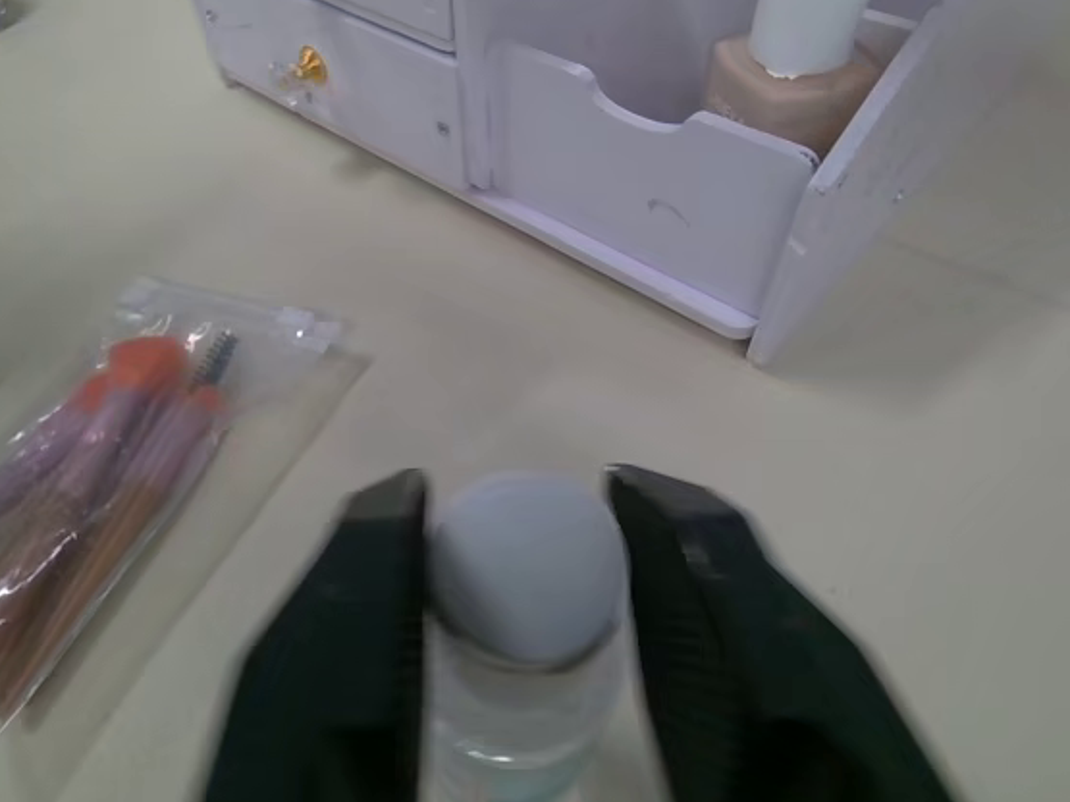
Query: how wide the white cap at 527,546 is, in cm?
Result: about 2.1 cm
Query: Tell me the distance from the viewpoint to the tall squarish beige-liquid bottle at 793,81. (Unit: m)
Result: about 0.184 m
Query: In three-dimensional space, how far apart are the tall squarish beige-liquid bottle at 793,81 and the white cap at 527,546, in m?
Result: about 0.156 m
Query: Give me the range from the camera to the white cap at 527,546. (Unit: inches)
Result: about 3.4 in
